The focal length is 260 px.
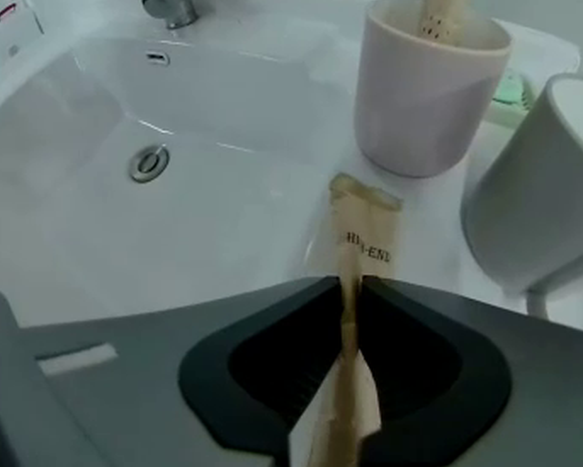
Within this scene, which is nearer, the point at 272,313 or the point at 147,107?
the point at 272,313

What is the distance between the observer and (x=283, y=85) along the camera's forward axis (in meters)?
0.23

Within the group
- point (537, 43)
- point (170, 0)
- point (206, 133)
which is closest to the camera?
point (537, 43)

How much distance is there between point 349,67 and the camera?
0.20 meters

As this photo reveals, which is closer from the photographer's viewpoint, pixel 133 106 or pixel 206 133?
pixel 206 133

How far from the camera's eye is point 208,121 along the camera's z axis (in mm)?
322

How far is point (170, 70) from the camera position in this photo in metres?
0.29

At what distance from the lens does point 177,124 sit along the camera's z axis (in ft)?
1.18

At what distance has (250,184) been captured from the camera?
0.29 metres

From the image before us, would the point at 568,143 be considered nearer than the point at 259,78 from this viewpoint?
Yes

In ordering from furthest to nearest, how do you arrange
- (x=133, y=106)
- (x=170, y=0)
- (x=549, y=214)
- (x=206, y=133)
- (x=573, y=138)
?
1. (x=133, y=106)
2. (x=206, y=133)
3. (x=170, y=0)
4. (x=549, y=214)
5. (x=573, y=138)

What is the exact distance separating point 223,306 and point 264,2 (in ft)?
1.08

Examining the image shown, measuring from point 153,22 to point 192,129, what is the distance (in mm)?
186

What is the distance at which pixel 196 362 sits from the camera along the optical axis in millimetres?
67

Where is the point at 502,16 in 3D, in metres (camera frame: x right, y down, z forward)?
(0.302, -0.307, 0.200)

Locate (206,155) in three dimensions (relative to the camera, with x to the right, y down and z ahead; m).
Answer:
(-0.114, -0.097, 0.330)

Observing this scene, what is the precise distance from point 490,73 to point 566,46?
0.20m

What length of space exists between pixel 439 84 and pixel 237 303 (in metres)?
0.14

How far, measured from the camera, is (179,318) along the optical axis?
3.39 inches

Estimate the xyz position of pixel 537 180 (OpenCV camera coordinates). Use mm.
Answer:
(101, -15, 74)

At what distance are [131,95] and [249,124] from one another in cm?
25.2

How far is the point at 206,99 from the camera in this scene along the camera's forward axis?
299 mm

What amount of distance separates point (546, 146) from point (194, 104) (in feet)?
1.21
